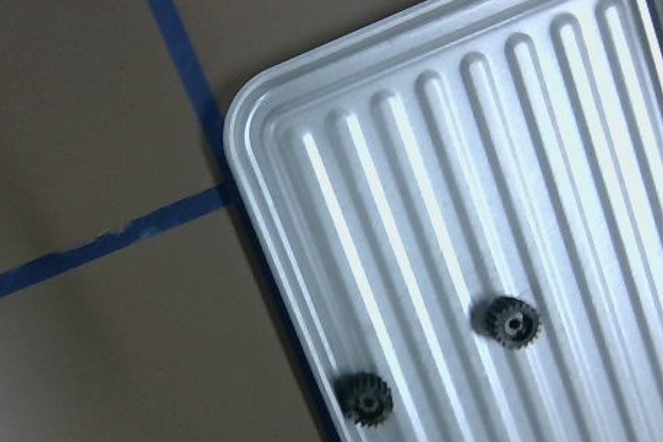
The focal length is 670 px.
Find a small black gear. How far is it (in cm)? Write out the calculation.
Position in the image: (365, 397)
Opposite edges: (360, 374), (370, 427)
Span in pixels = √((370 - 360)² + (427 - 374)²) = 54 px
Actual span ≈ 2.3 cm
Depth = focal length × actual span / span in pixels = 670 × 2.3 / 54 = 28.5 cm
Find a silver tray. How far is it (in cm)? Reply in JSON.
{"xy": [503, 139], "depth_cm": 29.1}
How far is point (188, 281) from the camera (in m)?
0.299
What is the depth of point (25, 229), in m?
0.292
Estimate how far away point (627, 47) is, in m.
0.285
